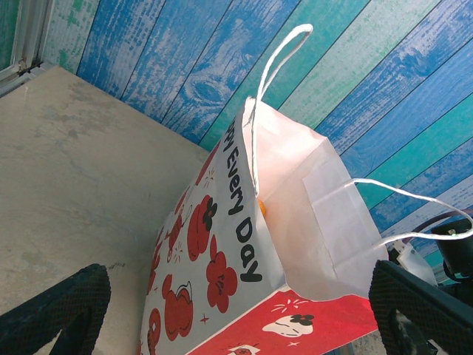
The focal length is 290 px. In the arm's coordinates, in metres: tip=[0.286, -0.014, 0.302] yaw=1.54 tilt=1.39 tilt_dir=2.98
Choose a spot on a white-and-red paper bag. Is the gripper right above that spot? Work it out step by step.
White-and-red paper bag: at (229, 262)
Spot straight below the gripper: below the picture
Gap right in the picture ≈ 0.040 m
Gap up in the picture ≈ 0.060 m
Picture right, in the arm's axes = (cos(yaw), sin(yaw)) = (cos(1.54), sin(1.54)) = (0.031, 1.000)
Picture up, in the arm's axes = (-sin(yaw), cos(yaw)) = (-1.000, 0.031)
Move = gap right × picture right + gap up × picture up = 0.040 × (0.031, 1.000) + 0.060 × (-1.000, 0.031) = (-0.059, 0.042) m
Target = tip + move = (0.286, -0.014) + (-0.059, 0.042) = (0.227, 0.028) m
Distance to move = √((-0.059)² + 0.042²) = 0.072 m
Lined up (within 0.02 m)? 0.072 ≥ 0.02, so no
